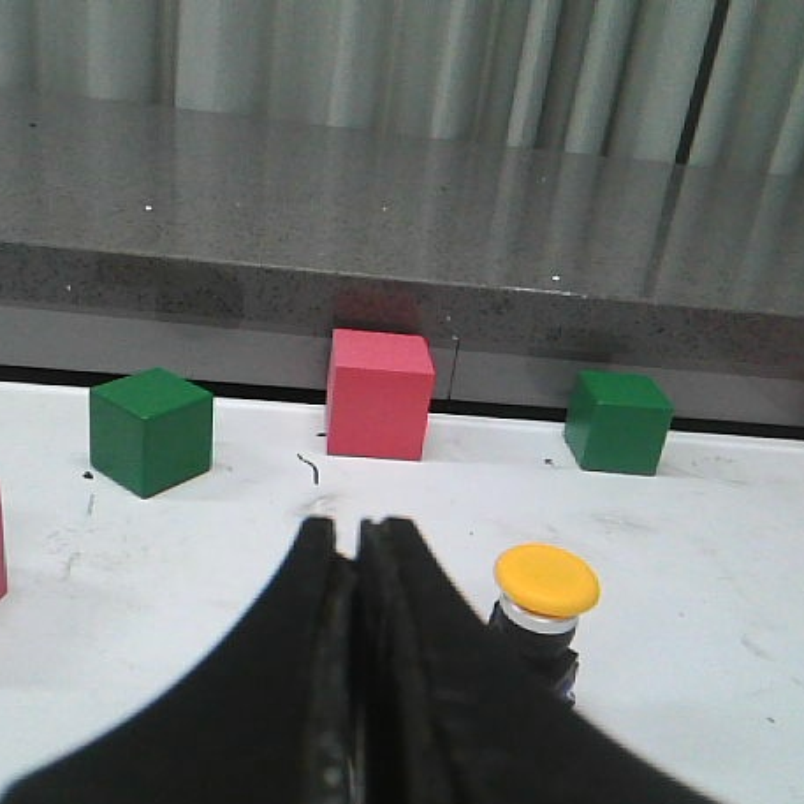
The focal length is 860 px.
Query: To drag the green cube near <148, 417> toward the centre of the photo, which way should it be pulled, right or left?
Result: right
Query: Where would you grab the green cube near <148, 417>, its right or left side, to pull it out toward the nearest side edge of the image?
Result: left
